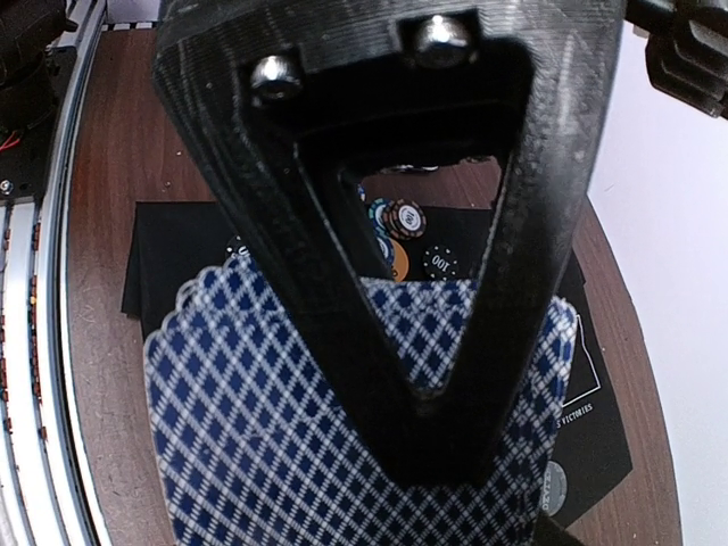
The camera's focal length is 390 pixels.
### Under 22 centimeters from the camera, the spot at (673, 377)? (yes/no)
No

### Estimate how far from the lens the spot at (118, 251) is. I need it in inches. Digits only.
10.1

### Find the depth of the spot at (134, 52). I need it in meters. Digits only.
0.322

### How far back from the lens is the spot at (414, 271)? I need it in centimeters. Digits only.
35.6

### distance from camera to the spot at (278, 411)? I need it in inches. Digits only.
2.7

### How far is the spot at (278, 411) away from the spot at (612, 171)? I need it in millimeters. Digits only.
653

